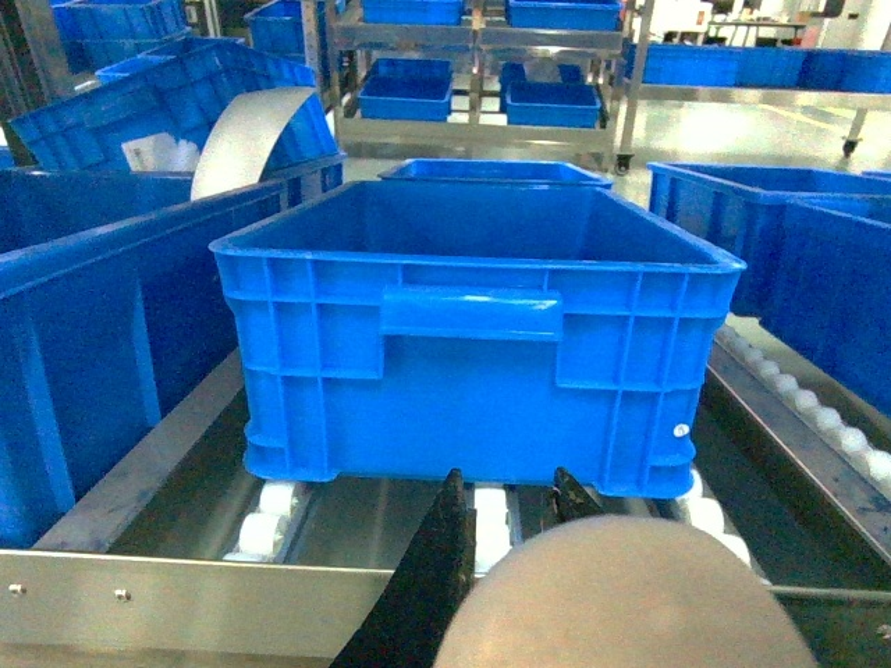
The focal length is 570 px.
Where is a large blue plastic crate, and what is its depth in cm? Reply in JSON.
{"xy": [506, 333], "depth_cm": 30.7}
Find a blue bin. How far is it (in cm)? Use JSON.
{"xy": [731, 205], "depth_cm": 74.6}
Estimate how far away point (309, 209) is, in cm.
50.2
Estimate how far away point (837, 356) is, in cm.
59.6
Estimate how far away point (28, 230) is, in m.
0.71
